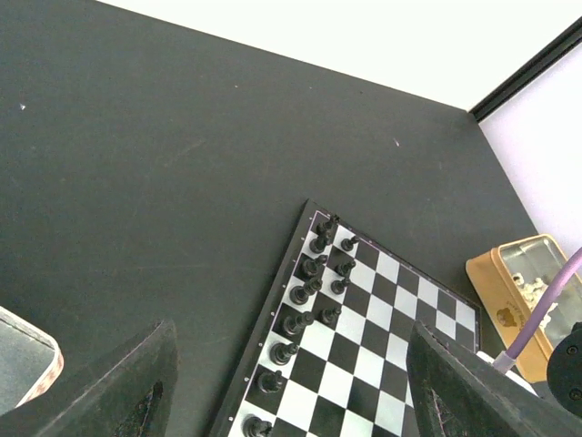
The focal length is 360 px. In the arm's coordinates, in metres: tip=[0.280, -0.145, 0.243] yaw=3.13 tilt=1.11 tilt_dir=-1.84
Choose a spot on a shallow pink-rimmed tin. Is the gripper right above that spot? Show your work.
Shallow pink-rimmed tin: pixel (23, 360)
Where the gripper would land: (153, 417)
Gap right in the image ≈ -0.096 m
Gap up in the image ≈ 0.030 m
Image right, in the arm's axes = (cos(yaw), sin(yaw)) = (cos(3.13), sin(3.13)) = (-1.000, 0.012)
Image up, in the arm's axes = (-sin(yaw), cos(yaw)) = (-0.012, -1.000)
Move = gap right × image right + gap up × image up = -0.096 × (-1.000, 0.012) + 0.030 × (-0.012, -1.000) = (0.096, -0.031) m
New position = tip + move = (0.280, -0.145) + (0.096, -0.031) = (0.376, -0.176) m
Distance to move = √(0.096² + (-0.031)²) = 0.101 m
Lined up (within 0.02 m)? 0.101 ≥ 0.02, so no
